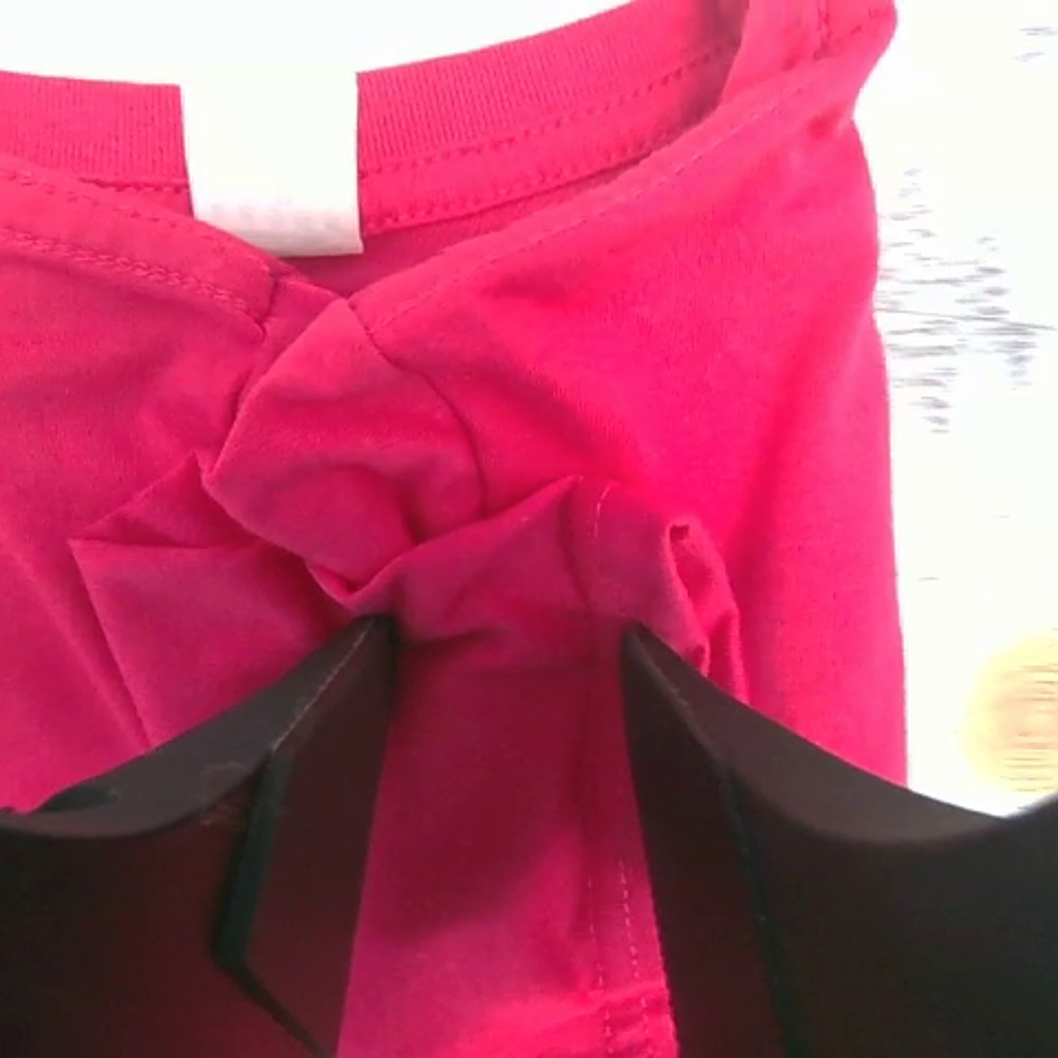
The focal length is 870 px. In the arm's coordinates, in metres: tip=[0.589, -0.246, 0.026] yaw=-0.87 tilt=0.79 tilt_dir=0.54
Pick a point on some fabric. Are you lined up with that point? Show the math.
Fabric: at (135, 450)
Going straight down, the gripper lands at: (499, 641)
Error right in the image ≈ -0.060 m
Error up in the image ≈ 0.033 m
Image right, in the arm's axes = (cos(yaw), sin(yaw)) = (cos(-0.87), sin(-0.87)) = (0.645, -0.764)
Image up, in the arm's axes = (-sin(yaw), cos(yaw)) = (0.764, 0.645)
Move = error right × image right + error up × image up = -0.060 × (0.645, -0.764) + 0.033 × (0.764, 0.645) = (-0.013, 0.067) m
New position = tip + move = (0.589, -0.246) + (-0.013, 0.067) = (0.576, -0.179) m
Length of the move = √((-0.013)² + 0.067²) = 0.068 m
Lined up (within 0.02 m)? 0.068 ≥ 0.02, so no
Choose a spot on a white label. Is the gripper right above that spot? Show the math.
White label: at (267, 131)
Going straight down, the gripper lands at: (499, 641)
Error right in the image ≈ -0.038 m
Error up in the image ≈ 0.084 m
Image right, in the arm's axes = (cos(yaw), sin(yaw)) = (cos(-0.87), sin(-0.87)) = (0.645, -0.764)
Image up, in the arm's axes = (-sin(yaw), cos(yaw)) = (0.764, 0.645)
Move = error right × image right + error up × image up = -0.038 × (0.645, -0.764) + 0.084 × (0.764, 0.645) = (0.040, 0.083) m
New position = tip + move = (0.589, -0.246) + (0.040, 0.083) = (0.629, -0.163) m
Length of the move = √(0.040² + 0.083²) = 0.092 m
Lined up (within 0.02 m)? 0.092 ≥ 0.02, so no
